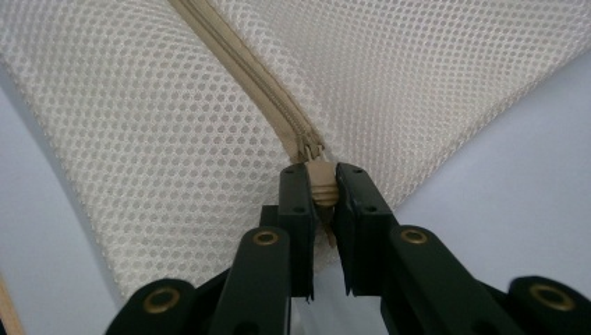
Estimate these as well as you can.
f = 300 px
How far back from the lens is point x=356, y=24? 17.7 centimetres
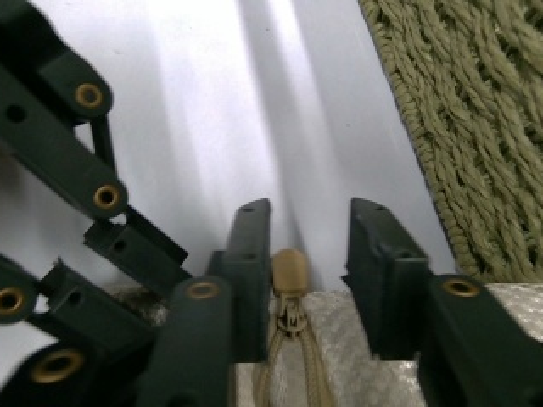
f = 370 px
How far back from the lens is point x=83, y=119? 8.2 centimetres
